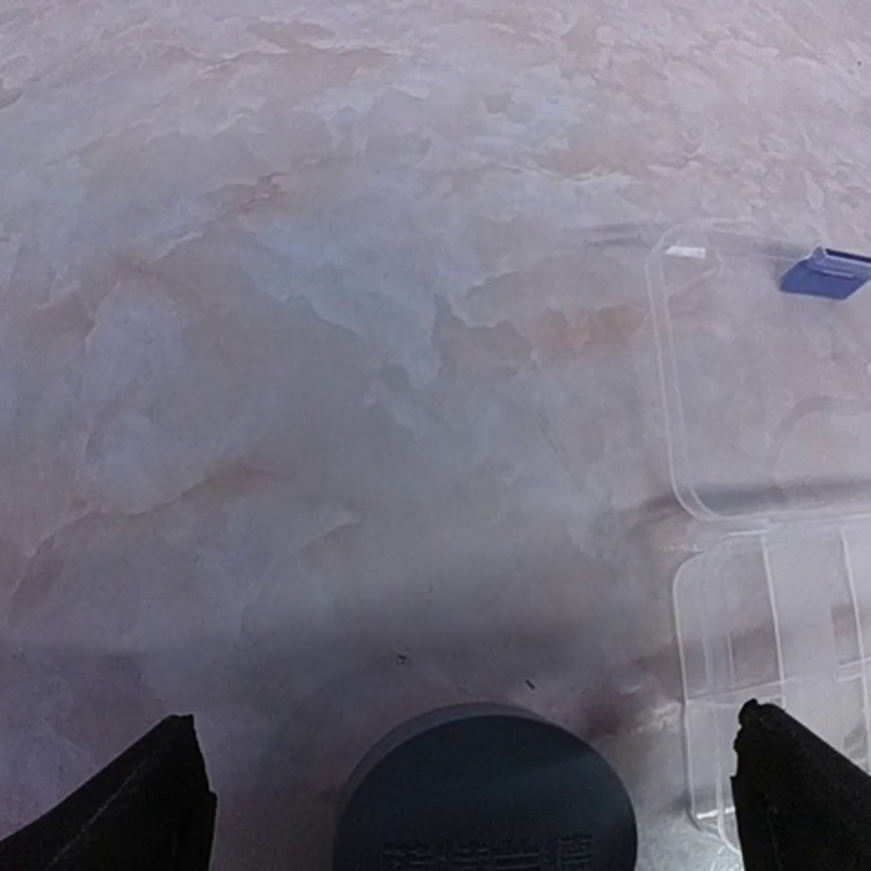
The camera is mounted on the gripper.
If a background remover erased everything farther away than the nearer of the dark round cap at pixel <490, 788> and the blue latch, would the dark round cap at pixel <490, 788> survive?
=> yes
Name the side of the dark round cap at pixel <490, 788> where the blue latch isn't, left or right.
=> left
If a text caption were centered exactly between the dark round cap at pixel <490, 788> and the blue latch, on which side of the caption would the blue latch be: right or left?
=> right
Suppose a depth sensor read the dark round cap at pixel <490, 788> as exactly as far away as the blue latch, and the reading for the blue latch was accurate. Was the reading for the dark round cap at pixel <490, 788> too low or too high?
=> too high
